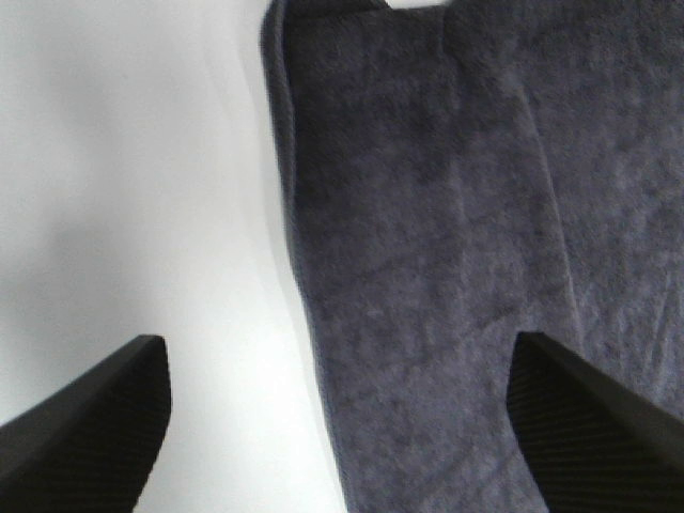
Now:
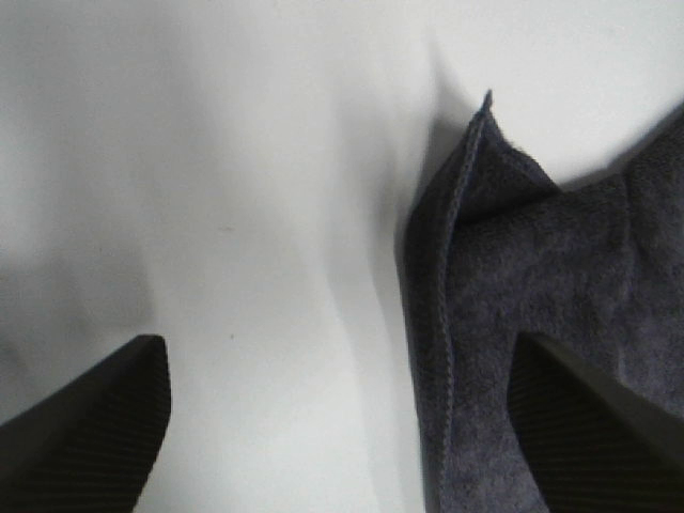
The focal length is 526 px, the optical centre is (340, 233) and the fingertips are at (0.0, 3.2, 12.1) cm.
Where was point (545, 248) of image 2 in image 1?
[375, 47]
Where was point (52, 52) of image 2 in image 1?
out of view
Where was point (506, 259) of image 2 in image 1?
[342, 49]
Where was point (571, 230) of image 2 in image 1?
[393, 32]
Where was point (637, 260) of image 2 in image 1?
[459, 74]
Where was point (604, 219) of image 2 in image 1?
[420, 26]
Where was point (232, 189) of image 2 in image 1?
out of view
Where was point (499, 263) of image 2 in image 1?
[337, 53]
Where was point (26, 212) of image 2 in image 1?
out of view
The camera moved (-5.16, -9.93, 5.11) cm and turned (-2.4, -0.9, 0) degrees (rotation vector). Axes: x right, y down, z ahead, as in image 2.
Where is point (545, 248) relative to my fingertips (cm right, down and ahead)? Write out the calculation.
Match in image 1: (375, 47)
Lens distortion: small
Corrected for the turn = (375, 47) rotated by (2.4, 0.9, 0) degrees = (384, 22)
Parallax in y = 22 − 248 = -226 px
Pixels from centre = 22 − 233 = -211 px
Depth = (focal length × move down − pixels from centre × move ahead) ÷ parallax = (526 × (-9.93) − (-211) × 5.11) ÷ (-226) = (-5223.18 − (-1078.21)) ÷ (-226) = -4144.97 ÷ (-226) = 18.3 cm
Right of the camera = (x − centre x) × depth ÷ focal length = (545 − 340) × 18.3 ÷ 526 = 7.1 cm
Down from the camera = (y − centre y) × depth ÷ focal length = (248 − 233) × 18.3 ÷ 526 = 0.5 cm
Offset = (right, down, depth) − fingertips = (7.1, 0.5, 18.3) − (0.0, 3.2, 12.1) = (7.1, -2.7, 6.2) cm
Between the fingers? no
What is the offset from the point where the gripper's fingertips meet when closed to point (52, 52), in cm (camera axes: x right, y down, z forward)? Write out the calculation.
Match in image 1: out of view, so can't triangulate
Depth ≈ 13.1 cm
Right of the camera = (x − centre x) × depth ÷ focal length = (52 − 340) × 13.1 ÷ 526 = -7.2 cm
Down from the camera = (y − centre y) × depth ÷ focal length = (52 − 233) × 13.1 ÷ 526 = -4.5 cm
Offset = (right, down, depth) − fingertips = (-7.2, -4.5, 13.1) − (0.0, 3.2, 12.1) = (-7.2, -7.7, 1.0) cm
Between the fingers? no
